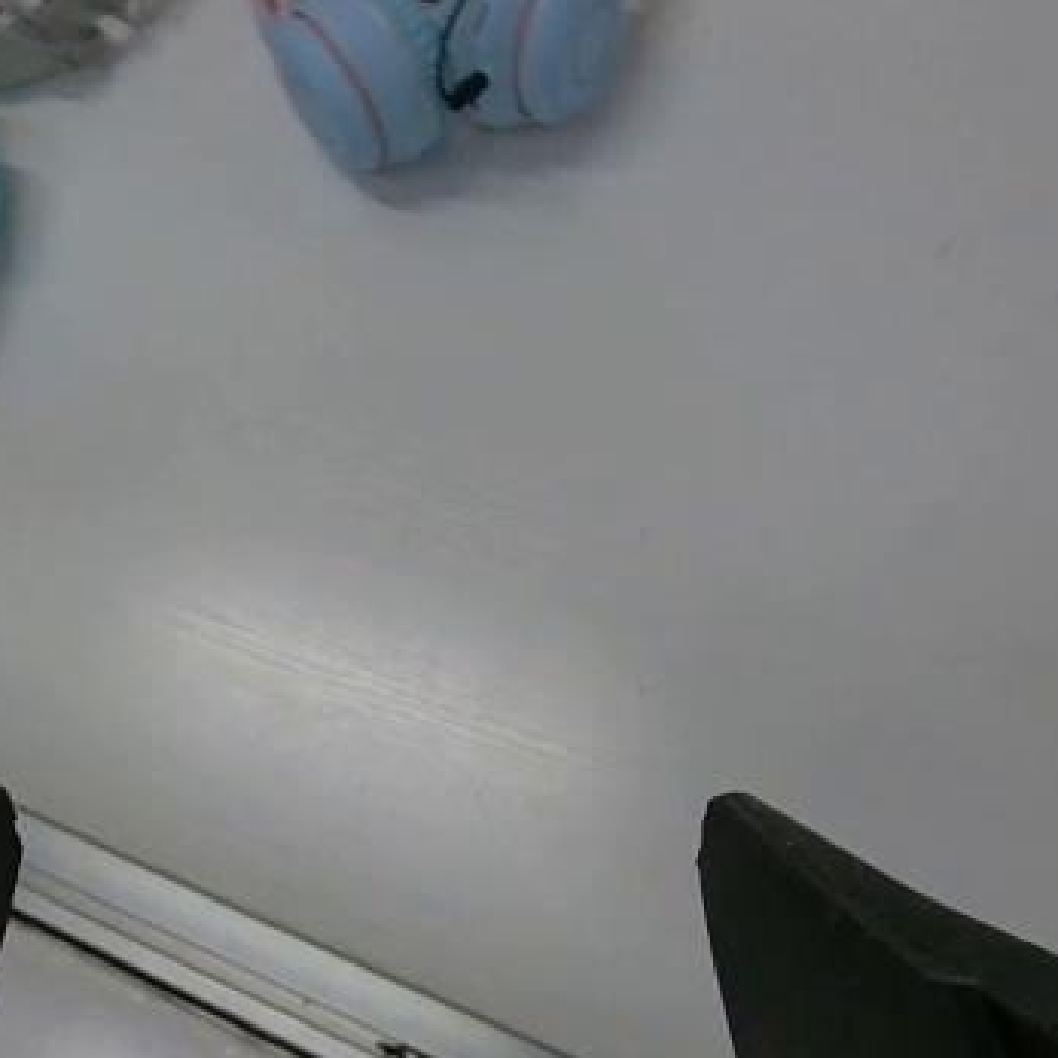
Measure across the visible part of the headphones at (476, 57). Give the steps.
Actual size ≈ 14.6 cm
Edges: (275, 57), (623, 57)
Apparent size = 623 - 275 = 348 px
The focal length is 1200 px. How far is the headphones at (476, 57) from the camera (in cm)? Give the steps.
Distance from the camera = focal length × actual size / apparent size = 1200 × 14.6 / 348 = 50.3 cm
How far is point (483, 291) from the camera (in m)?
0.511
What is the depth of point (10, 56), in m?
0.574
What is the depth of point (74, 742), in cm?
51.2
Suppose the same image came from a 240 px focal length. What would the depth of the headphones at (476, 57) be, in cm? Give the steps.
Distance from the camera = focal length × actual size / apparent size = 240 × 14.6 / 348 = 10.1 cm
